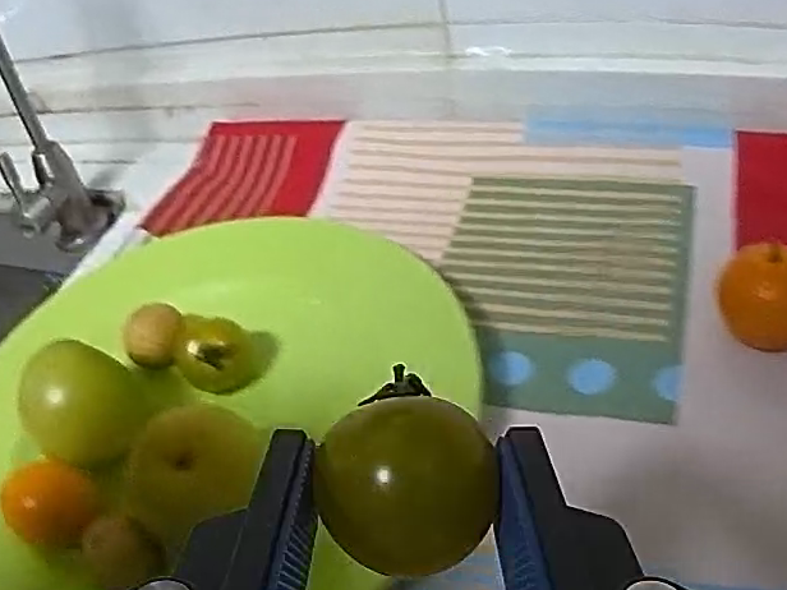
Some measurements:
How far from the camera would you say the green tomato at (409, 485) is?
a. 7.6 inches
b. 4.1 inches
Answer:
b
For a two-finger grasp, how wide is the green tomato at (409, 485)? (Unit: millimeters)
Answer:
27 millimeters
